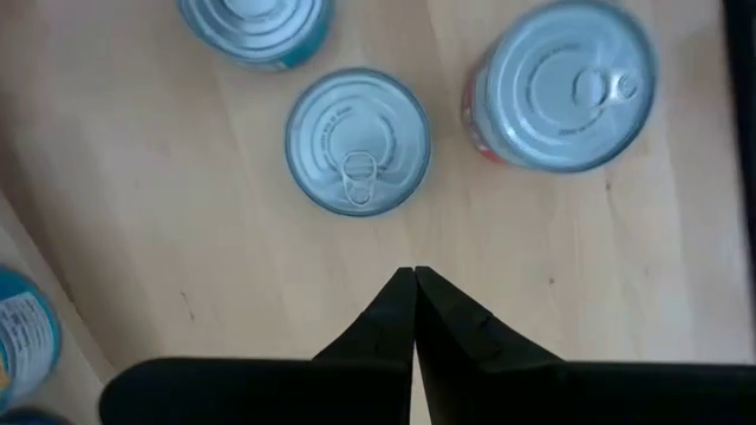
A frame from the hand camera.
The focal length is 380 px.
To set a sponge in the opposite half of the image from the part of the blue-sided tin at pixel (x=30, y=328), should the robot put it in the right or left half? right
If a printed copy of the photo were rotated by 180 degrees once, where would the blue-sided tin at pixel (x=30, y=328) be, right or left? right
